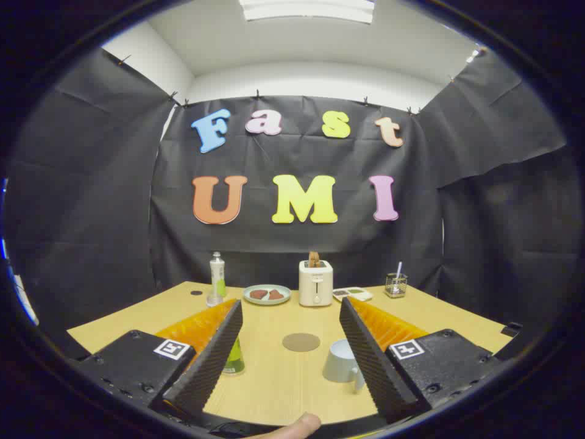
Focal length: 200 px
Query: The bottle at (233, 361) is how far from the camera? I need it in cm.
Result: 23.8 centimetres
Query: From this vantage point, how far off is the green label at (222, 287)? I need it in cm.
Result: 75.6 centimetres
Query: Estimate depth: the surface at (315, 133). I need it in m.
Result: 1.135 metres
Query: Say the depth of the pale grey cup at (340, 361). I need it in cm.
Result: 24.7 centimetres
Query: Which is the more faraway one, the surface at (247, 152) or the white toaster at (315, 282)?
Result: the surface at (247, 152)
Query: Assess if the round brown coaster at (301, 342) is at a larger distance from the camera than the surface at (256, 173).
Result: no
